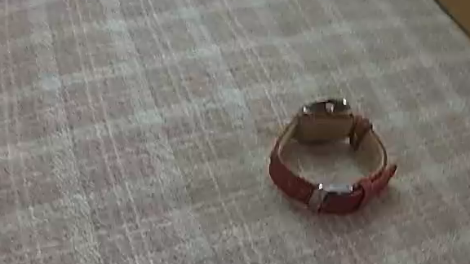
Operator: Across, is the red-strapped watch seen at column 329, row 118 bigger than 10 centimeters?
Robot: no
